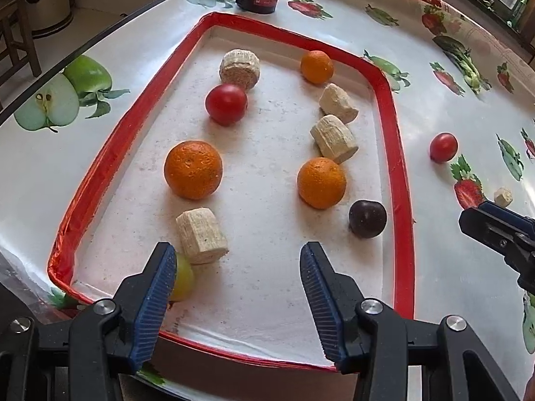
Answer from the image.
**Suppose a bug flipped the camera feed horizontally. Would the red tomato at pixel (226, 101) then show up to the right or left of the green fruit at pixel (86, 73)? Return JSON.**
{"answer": "left"}

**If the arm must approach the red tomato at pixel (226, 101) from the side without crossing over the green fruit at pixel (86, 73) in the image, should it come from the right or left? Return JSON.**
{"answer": "right"}

